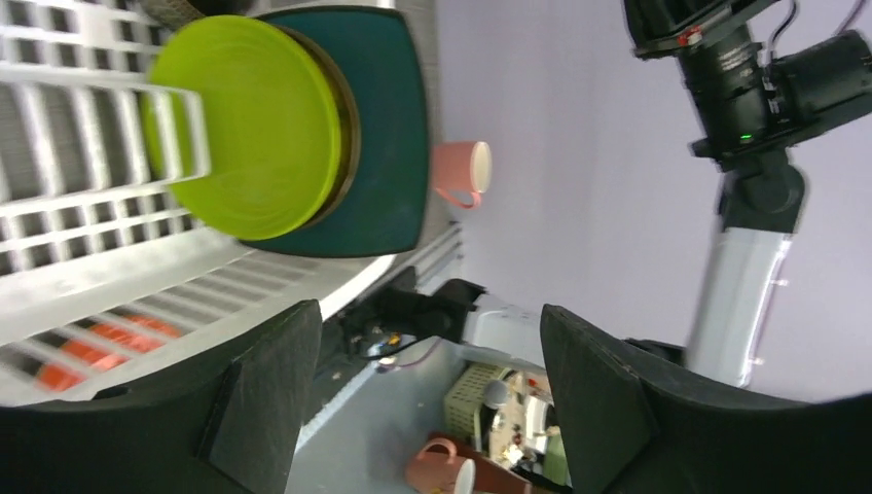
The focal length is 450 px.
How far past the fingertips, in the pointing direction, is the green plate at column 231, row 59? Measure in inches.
8.1 in
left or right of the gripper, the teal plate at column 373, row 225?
left
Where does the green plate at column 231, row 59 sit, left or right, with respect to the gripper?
left
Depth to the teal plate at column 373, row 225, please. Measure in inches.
13.7 in
